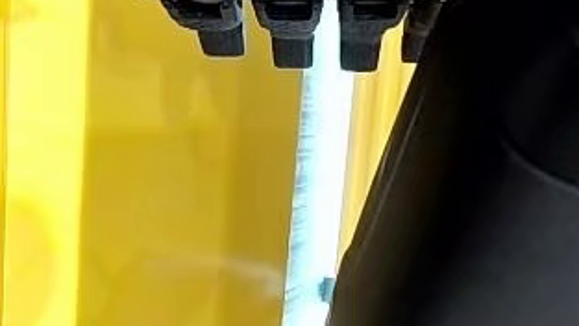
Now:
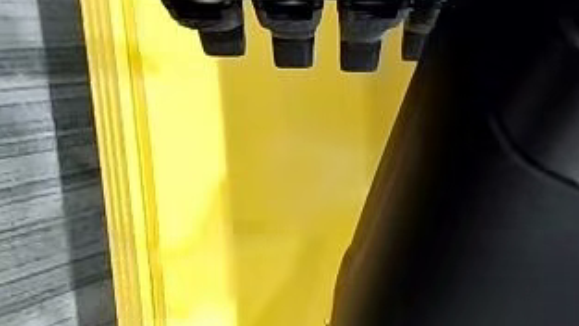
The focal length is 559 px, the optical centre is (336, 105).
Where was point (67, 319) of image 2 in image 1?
out of view
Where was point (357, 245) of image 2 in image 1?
on the gripper
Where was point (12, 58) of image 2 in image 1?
out of view
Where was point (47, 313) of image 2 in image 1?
out of view
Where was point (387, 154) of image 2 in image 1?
on the gripper
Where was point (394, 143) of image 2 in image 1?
on the gripper
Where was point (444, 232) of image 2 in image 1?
on the gripper
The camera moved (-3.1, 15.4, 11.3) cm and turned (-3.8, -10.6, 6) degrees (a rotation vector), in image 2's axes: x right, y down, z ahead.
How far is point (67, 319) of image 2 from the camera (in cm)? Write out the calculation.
Same point in image 1: out of view, so can't triangulate
Estimated depth ≈ 63.1 cm
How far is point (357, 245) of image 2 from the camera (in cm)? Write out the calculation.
Same point in image 1: it moves with the camera, so can't triangulate
Estimated depth ≈ 7.6 cm
